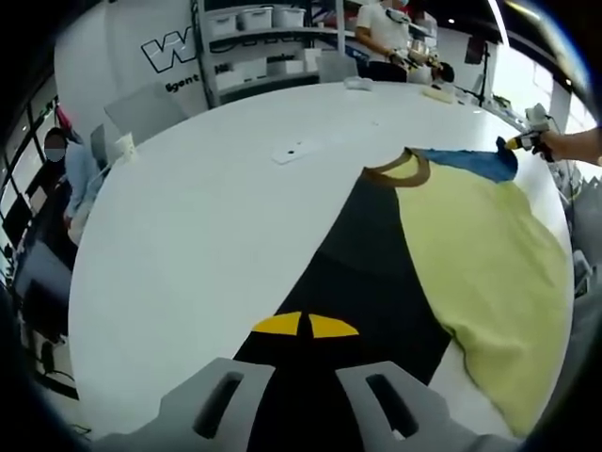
Tell me how far into the scene the brown collar seen at 400,173 sits, measured from the camera. Report lengths in centimetres. Roughly is fine. Answer: 25 cm.
how far the white table seen at 207,226 from the brown collar seen at 400,173
Report lengths in centimetres. Roughly is fine. Answer: 26 cm.
Check whether the distance from the camera to the white table seen at 207,226 is below 9 cm. Answer yes or no. Answer: No.
Could you estimate how far the surface at 208,356 is from the camera, in centimetres? Roughly is fine. Answer: 12 cm.
How much further away from here is the surface at 216,67 than the surface at 147,149, in centimetres? Roughly is fine. Answer: 109 cm.
